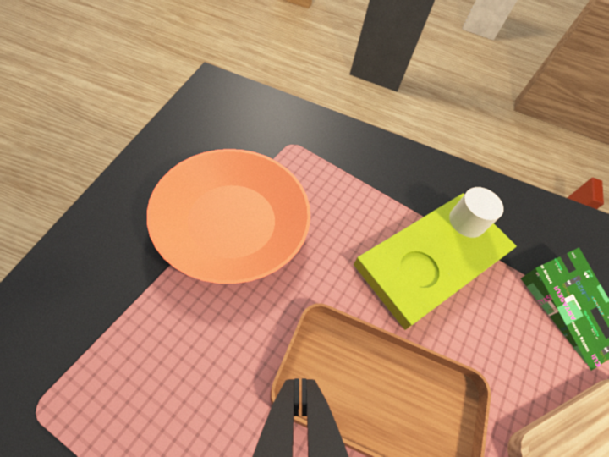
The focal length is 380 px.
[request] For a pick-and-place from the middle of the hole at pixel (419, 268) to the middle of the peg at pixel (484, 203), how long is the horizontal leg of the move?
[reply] ~8 cm
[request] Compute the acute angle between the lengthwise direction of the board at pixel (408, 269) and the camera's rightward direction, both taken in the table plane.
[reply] ~35°
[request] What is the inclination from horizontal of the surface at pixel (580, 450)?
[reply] ~0°
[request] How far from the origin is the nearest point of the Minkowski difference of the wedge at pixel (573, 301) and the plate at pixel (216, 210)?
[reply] ~22 cm
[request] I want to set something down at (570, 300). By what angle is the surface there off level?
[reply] ~14°
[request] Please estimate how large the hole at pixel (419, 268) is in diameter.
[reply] ~4 cm
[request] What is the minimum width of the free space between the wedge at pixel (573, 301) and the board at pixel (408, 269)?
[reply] ~3 cm
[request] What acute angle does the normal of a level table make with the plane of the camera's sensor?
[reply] ~58°
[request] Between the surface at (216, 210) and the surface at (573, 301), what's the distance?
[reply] ~36 cm
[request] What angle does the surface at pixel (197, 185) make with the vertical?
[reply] ~61°
